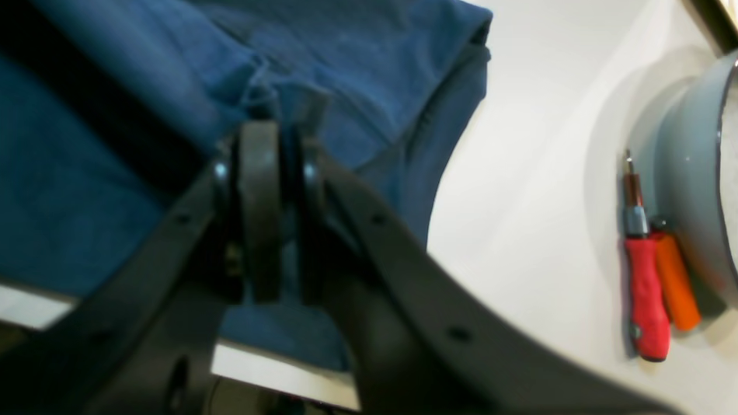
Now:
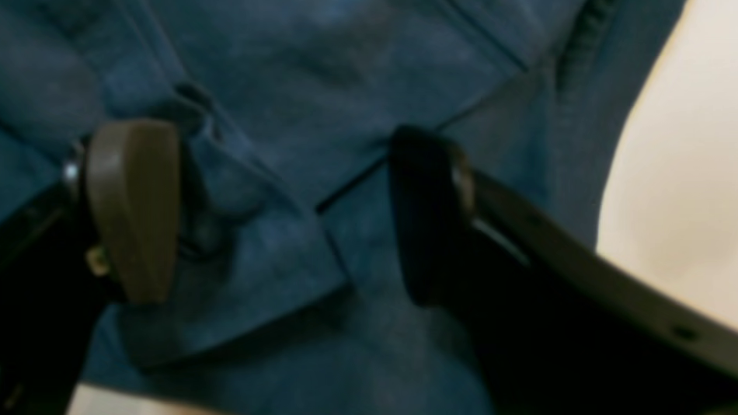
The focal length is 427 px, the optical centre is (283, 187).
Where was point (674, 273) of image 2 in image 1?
[463, 270]
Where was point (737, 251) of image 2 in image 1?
[497, 260]
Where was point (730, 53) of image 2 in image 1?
[493, 149]
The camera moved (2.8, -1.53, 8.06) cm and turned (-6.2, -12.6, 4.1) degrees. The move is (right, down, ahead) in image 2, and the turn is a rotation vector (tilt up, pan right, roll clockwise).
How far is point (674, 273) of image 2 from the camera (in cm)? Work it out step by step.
Same point in image 1: (463, 270)
Lens distortion: small
Without the rotation = (463, 270) rotated by (6.2, 12.6, -4.1) degrees = (588, 212)
Parallax in x = 588 − 674 = -86 px
Pixels from centre = 588 − 283 = 305 px
Depth = (focal length × move right − pixels from centre × move ahead) ÷ parallax = (427 × 2.8 − 305 × 8.06) ÷ (-86) = (1195.6 − 2458.3) ÷ (-86) = -1262.7 ÷ (-86) = 14.7 cm
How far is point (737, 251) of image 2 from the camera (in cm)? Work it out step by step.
Same point in image 1: (497, 260)
Lens distortion: too large to triangulate
Depth by eye ≈ 14.2 cm
